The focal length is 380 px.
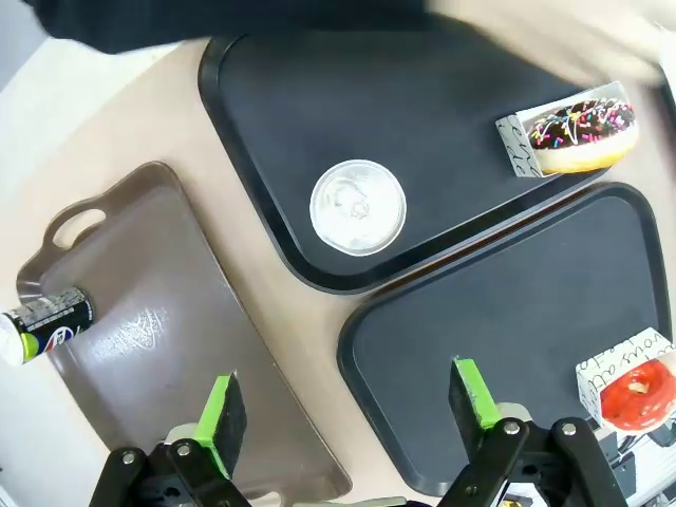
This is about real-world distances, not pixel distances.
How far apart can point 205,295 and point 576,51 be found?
414 mm

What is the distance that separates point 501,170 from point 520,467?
0.868 feet

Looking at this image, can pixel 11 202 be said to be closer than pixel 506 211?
No

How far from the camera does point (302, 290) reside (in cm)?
33.6

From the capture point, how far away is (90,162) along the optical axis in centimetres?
32.8

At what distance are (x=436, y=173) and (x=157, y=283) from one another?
0.28m

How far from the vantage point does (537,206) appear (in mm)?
299

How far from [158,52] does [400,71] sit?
0.742 ft

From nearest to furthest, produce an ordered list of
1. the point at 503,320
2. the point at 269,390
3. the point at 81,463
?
the point at 503,320 < the point at 269,390 < the point at 81,463

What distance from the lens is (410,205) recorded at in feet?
1.02

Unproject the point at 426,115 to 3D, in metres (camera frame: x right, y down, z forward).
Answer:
(0.072, -0.117, 0.293)

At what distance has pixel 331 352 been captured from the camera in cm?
34.6

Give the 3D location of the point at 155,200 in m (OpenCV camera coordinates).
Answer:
(-0.170, -0.055, 0.329)

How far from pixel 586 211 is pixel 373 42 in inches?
9.43

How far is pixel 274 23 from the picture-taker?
0.28 m

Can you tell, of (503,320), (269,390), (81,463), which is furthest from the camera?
(81,463)

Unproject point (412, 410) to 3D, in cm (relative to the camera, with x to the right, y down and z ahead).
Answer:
(7.3, 14.9, 35.2)

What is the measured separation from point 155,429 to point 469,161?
0.44 m

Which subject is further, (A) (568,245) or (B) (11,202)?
(B) (11,202)

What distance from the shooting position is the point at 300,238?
1.064 feet

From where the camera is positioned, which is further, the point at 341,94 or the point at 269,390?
the point at 269,390

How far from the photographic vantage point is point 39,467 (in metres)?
0.47

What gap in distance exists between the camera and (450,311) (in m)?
0.33
